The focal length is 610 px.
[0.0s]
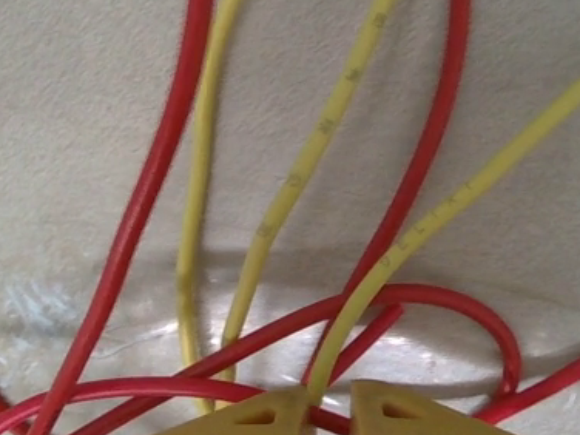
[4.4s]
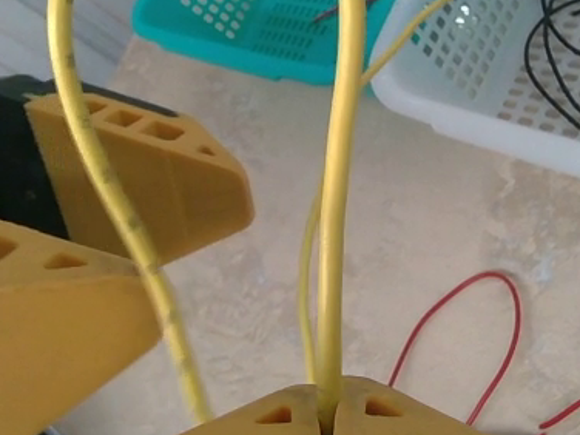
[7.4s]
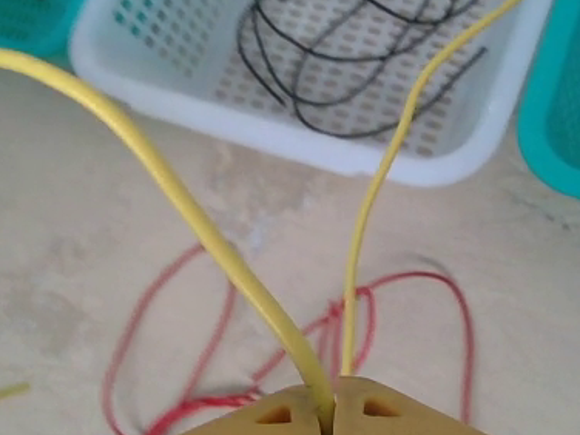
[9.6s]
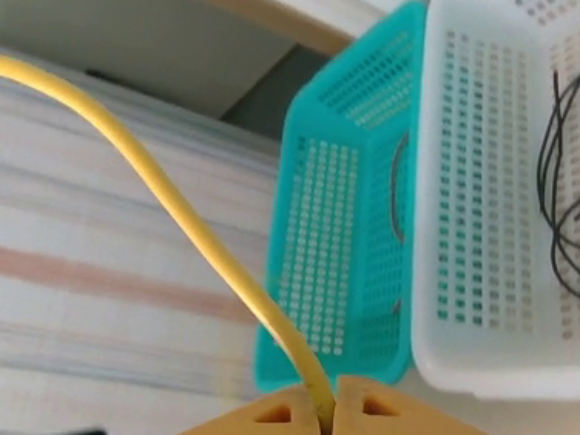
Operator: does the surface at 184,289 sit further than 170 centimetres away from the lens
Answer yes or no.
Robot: no
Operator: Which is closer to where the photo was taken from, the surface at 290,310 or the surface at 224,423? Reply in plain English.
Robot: The surface at 224,423, it seems.
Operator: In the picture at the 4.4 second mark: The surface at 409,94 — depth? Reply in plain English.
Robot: Estimated at 34.5 centimetres.
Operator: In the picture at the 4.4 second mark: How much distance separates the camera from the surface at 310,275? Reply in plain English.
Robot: About 47.3 centimetres from the camera.
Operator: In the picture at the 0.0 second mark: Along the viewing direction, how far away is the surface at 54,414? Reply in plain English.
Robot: Estimated at 11.4 centimetres.
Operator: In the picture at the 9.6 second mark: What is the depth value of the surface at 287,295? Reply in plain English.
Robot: 67.3 centimetres or so.
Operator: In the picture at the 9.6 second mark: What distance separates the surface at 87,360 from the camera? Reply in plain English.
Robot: It's about 78.6 centimetres away.
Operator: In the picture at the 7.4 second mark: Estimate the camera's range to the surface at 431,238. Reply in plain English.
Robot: It's 38.6 centimetres away.
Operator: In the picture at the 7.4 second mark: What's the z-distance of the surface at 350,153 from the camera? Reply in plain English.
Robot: Approximately 30.1 centimetres.
